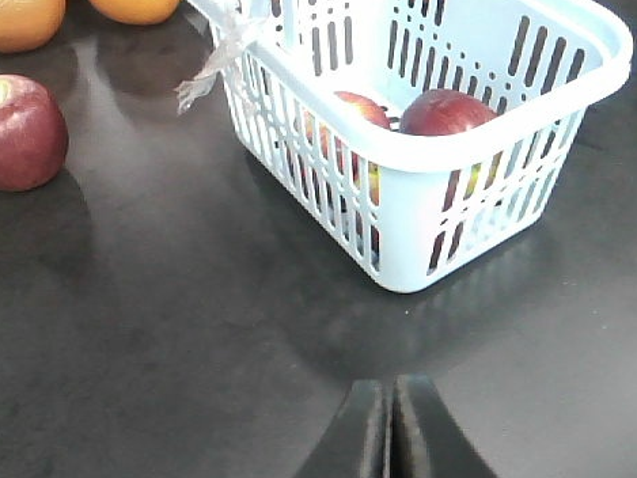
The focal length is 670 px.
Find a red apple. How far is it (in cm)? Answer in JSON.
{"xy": [19, 139], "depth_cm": 46.4}
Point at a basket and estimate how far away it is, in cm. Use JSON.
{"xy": [387, 30], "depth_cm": 56.9}
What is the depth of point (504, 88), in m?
0.493
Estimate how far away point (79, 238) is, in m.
0.475
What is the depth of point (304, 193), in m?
0.476
